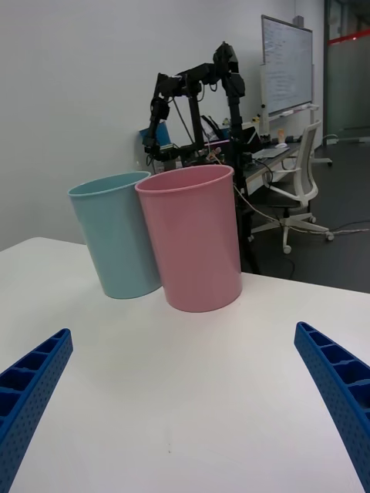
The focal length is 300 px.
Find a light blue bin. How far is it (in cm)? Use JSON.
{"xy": [113, 225], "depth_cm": 54.1}
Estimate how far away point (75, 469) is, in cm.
31.7
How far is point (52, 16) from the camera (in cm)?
158.5
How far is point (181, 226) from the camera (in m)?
0.457
